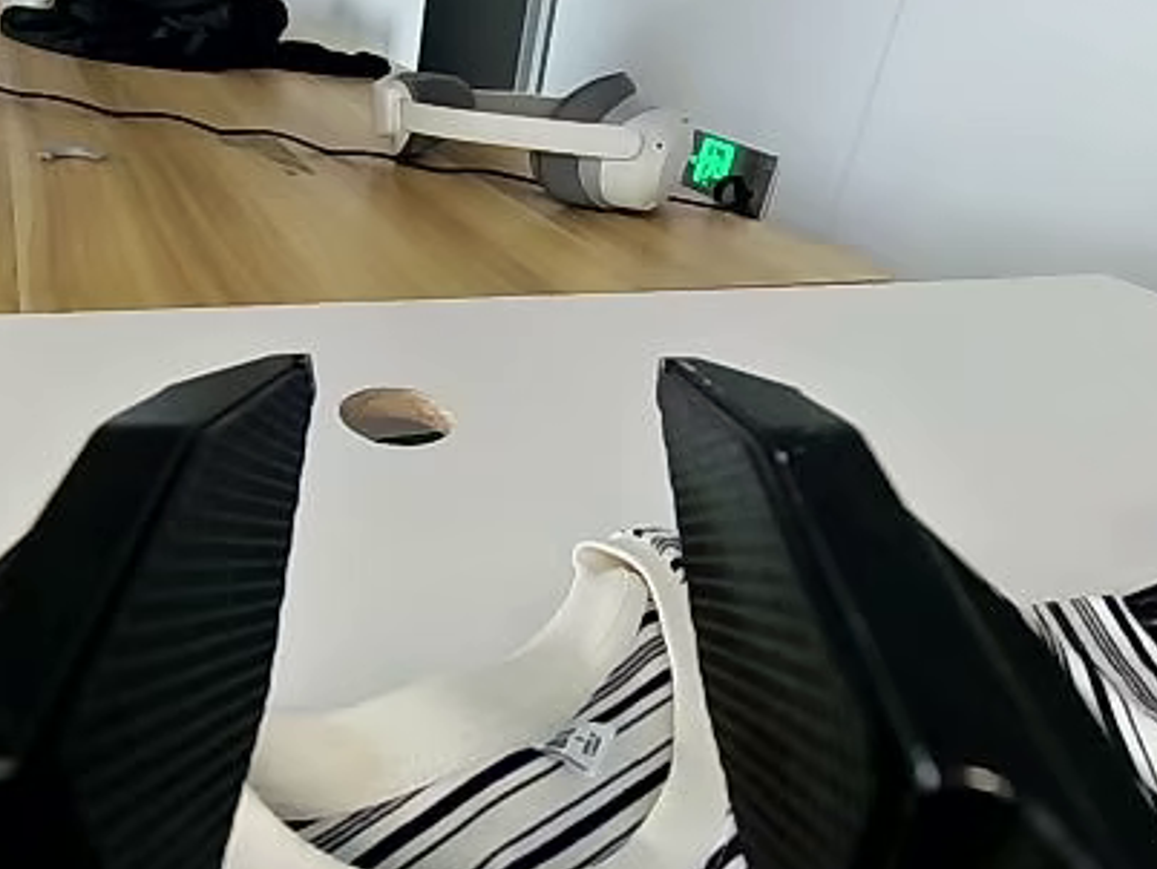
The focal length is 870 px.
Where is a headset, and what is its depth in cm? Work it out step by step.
Location: (602, 148)
Opposite edges: (381, 142), (689, 142)
Span in the image = 689 - 381 = 308 px
Physical span ≈ 28.7 cm
Depth = focal length * physical span / span in the image = 870 * 28.7 / 308 = 81.1 cm
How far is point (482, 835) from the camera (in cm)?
18.9
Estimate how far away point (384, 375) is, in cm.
40.6
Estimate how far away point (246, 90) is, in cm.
99.8
